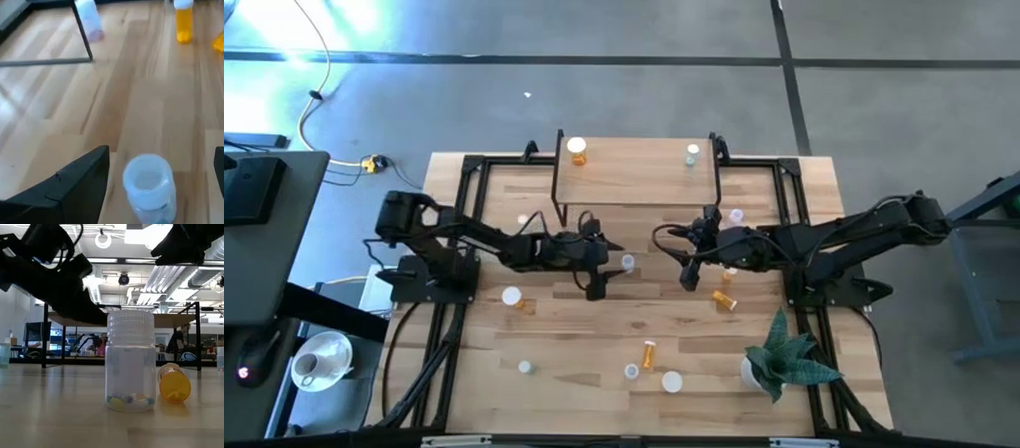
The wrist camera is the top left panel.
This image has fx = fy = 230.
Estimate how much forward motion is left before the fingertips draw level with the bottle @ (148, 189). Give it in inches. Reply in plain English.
Looking down the gripper's axis, the fingertips are behind the bottle @ (148, 189) by 1.0 inches.
